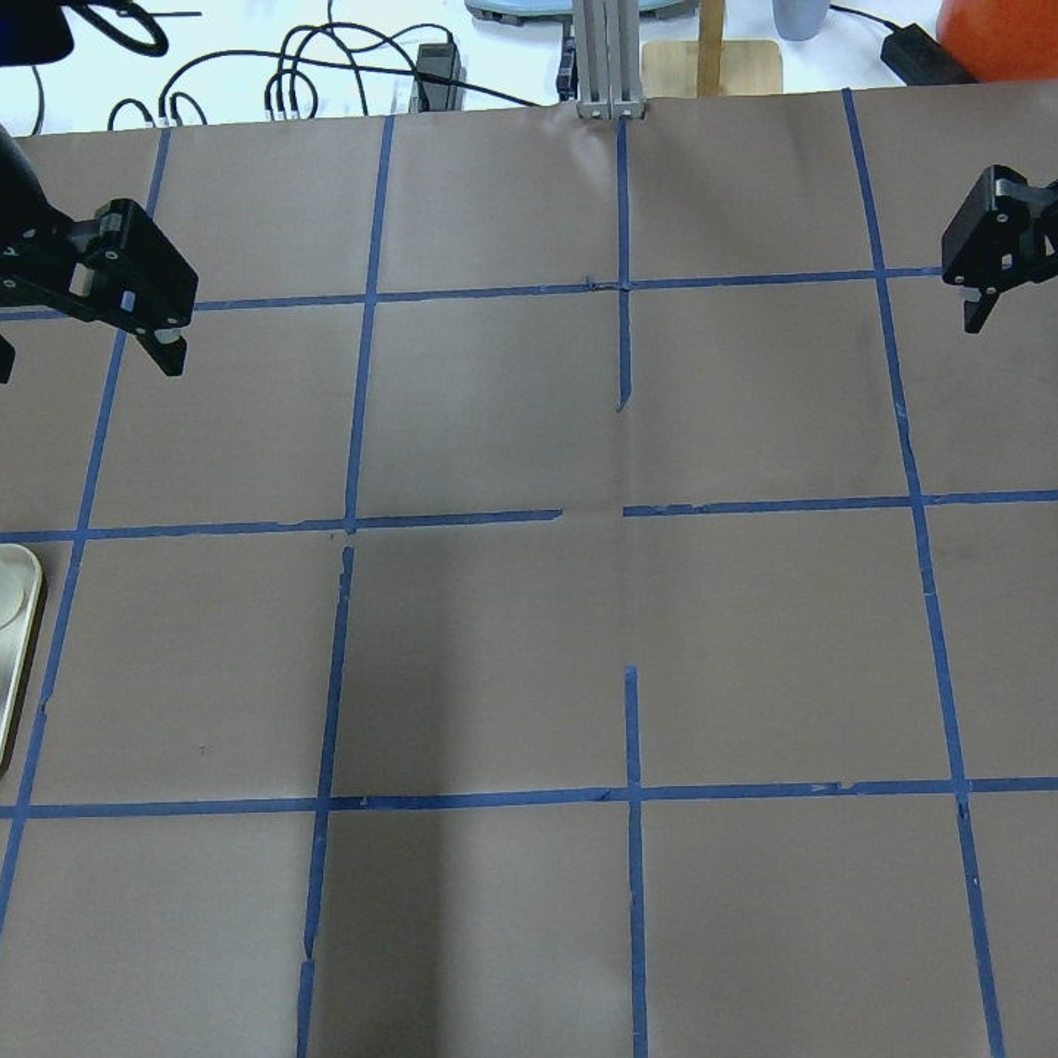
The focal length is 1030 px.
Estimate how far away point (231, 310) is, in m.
0.995
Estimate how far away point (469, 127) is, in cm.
108.5
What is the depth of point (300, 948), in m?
0.752
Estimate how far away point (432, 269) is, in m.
1.000
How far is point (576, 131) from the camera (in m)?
1.064
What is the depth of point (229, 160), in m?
1.084
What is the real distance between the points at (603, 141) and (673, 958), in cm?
77.3
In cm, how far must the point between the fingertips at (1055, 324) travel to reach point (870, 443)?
33.6
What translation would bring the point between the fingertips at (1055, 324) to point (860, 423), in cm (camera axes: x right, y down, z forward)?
-2.3, 2.0, 34.2
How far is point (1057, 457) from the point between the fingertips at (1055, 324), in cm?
34.8
